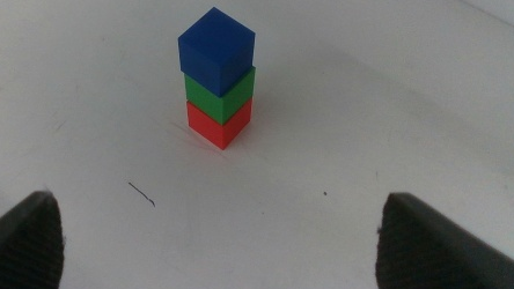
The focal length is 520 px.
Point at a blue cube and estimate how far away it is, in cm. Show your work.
Location: (215, 42)
Opposite edges: (195, 80), (236, 22)
Size in pixels = √((236 - 195)² + (80 - 22)²) = 71 px
Real size ≈ 6.5 cm
Depth = focal length × real size / size in pixels = 520 × 6.5 / 71 = 47.6 cm
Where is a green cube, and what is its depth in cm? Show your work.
Location: (215, 105)
Opposite edges: (189, 101), (252, 94)
Size in pixels = √((252 - 189)² + (101 - 94)²) = 63 px
Real size ≈ 6.3 cm
Depth = focal length × real size / size in pixels = 520 × 6.3 / 63 = 52.0 cm
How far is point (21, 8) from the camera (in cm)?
67.3
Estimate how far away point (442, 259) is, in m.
0.092
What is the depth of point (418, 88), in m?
0.594
